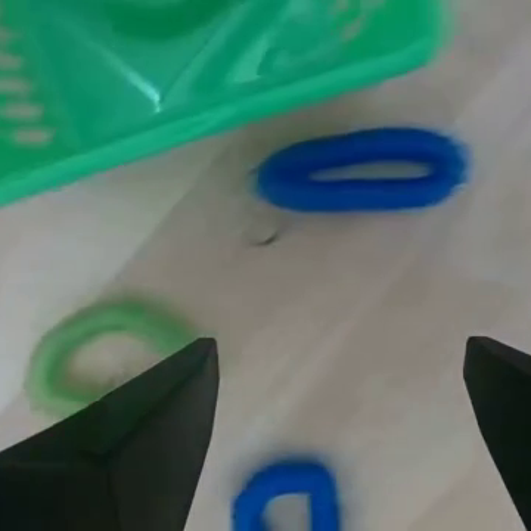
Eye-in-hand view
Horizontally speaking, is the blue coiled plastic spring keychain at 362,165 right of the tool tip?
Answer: Yes.
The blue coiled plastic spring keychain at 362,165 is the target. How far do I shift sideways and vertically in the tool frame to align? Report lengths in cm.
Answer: Right 1.1 centimetres; up 3.5 centimetres.
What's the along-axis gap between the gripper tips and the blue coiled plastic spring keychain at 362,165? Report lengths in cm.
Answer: 5.4 centimetres.
